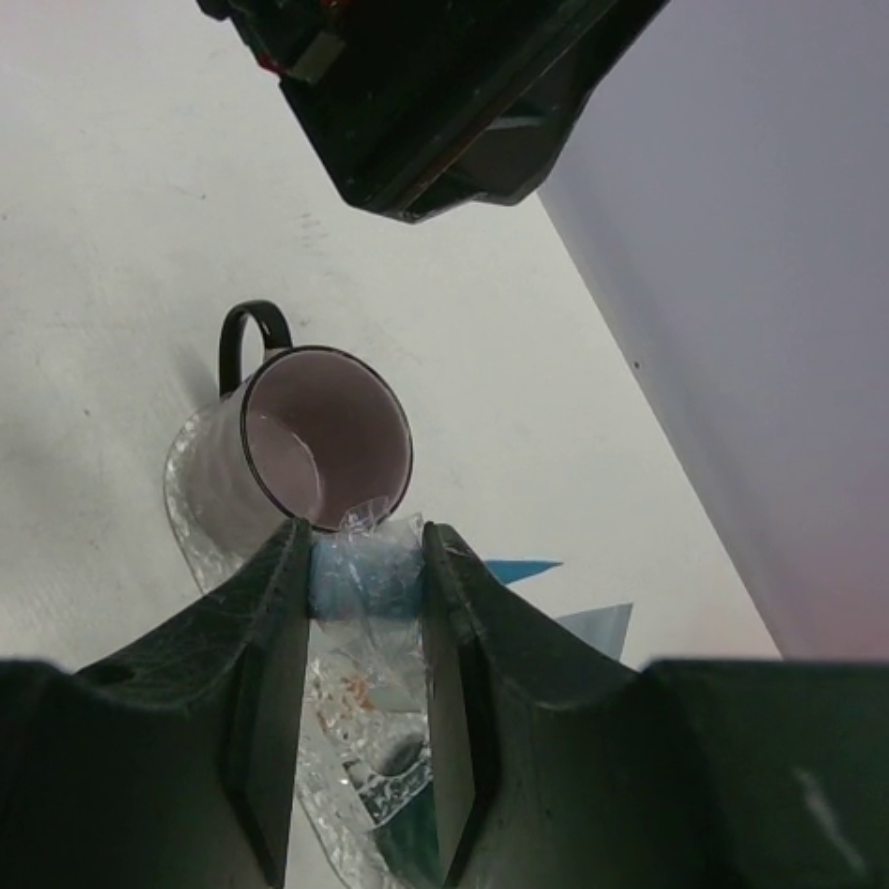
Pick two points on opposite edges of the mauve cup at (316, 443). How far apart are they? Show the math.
Actual span ≈ 9.5 cm
Edges: (211, 417), (412, 467)
Span in pixels = √((412 - 211)² + (467 - 417)²) = 207 px
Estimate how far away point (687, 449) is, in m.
0.652
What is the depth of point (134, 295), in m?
0.399
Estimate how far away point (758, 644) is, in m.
0.612
